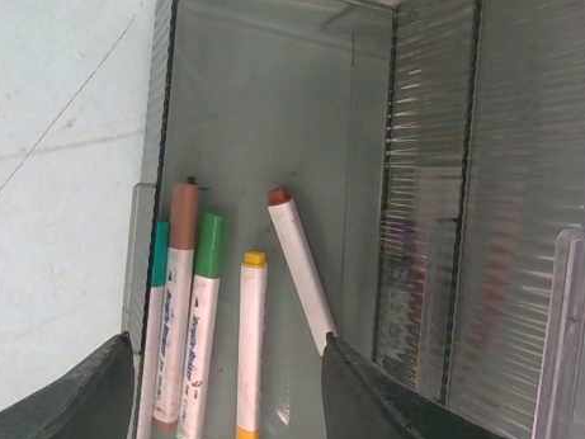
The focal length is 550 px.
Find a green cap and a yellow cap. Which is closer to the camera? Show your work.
Green cap: pixel (211, 235), depth: about 26.1 cm
Yellow cap: pixel (245, 435), depth: about 29.4 cm
Compare the depths: 26.1 < 29.4
Closer: green cap
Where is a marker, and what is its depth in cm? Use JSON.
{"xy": [253, 270], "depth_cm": 27.0}
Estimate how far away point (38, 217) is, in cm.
25.2
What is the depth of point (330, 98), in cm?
28.1
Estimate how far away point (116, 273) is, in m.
0.267
